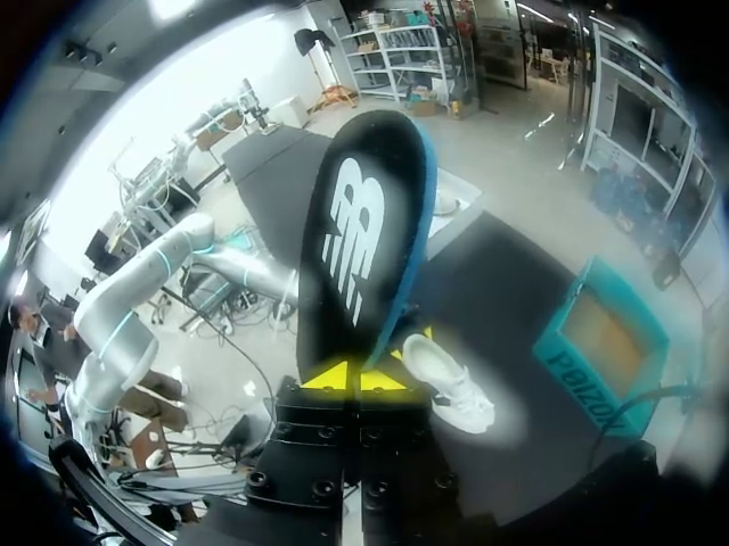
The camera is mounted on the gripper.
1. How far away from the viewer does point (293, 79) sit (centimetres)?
Estimated at 323.6 cm.
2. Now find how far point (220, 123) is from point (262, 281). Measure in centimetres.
About 381.3 cm apart.
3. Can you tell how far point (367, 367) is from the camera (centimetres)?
10.8 cm, roughly.
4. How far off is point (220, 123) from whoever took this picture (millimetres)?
It's 2809 mm away.
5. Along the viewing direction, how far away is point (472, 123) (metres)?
It's 2.499 m away.
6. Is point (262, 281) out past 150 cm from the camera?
no
